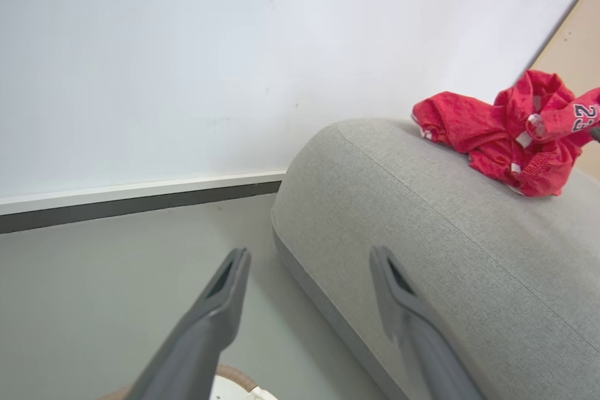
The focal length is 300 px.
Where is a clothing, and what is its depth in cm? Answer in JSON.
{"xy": [521, 135], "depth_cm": 40.1}
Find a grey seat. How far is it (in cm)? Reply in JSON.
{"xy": [524, 265], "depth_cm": 32.8}
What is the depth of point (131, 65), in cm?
43.9
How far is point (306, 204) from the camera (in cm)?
48.8
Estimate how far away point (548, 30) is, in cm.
119.9
